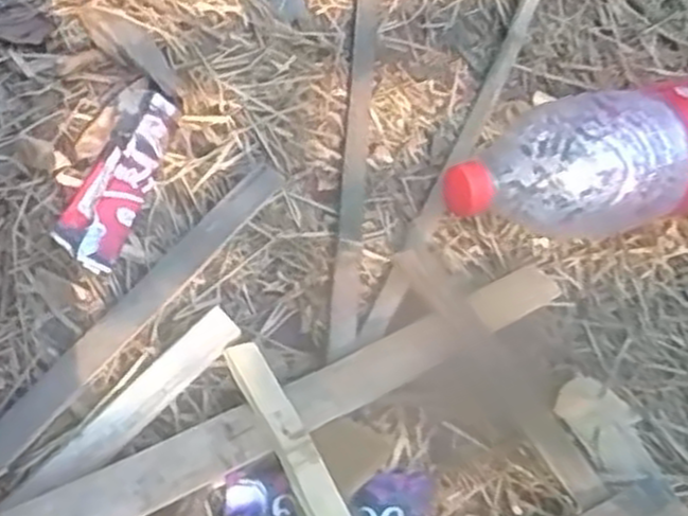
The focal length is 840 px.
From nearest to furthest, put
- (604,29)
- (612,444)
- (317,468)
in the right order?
(317,468)
(612,444)
(604,29)

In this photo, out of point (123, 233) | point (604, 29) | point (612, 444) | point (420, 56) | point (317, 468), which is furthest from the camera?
point (604, 29)

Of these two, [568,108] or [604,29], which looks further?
[604,29]

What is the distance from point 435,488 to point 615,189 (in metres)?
0.195

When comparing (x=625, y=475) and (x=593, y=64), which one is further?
(x=593, y=64)

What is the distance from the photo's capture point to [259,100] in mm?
511

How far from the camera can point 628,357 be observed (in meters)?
0.523

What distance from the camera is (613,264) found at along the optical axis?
55.3 cm

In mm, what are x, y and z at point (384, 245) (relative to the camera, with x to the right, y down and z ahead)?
(21, -7, 498)

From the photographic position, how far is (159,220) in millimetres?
455

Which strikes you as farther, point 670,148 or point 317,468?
point 670,148

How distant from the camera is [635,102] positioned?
50.4cm

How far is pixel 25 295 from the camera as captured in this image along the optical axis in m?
0.414

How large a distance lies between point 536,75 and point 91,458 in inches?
16.44

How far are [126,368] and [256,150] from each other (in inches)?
6.18

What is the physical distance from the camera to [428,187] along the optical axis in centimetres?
54.1

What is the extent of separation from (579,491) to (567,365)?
0.089 meters

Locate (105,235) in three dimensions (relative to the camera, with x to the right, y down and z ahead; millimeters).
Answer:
(-126, -12, 427)

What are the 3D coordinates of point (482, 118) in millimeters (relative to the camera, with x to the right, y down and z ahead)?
(88, -92, 574)

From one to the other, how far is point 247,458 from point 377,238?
16.7cm

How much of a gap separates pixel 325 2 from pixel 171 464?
1.110 ft

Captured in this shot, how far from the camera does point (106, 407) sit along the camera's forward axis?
0.390 meters

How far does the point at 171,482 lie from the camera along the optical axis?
36.9cm
